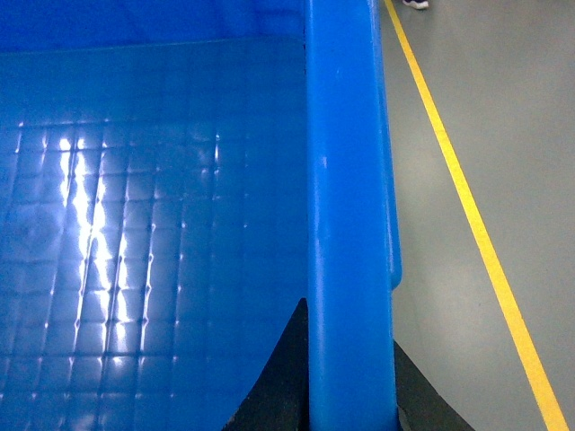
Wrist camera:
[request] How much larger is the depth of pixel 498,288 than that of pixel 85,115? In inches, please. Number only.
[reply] 36.5
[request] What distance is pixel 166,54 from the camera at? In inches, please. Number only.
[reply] 11.0
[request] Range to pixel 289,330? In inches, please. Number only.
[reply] 3.1
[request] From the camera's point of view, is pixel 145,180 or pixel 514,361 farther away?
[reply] pixel 514,361
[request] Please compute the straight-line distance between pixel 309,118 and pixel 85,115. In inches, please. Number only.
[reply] 10.3
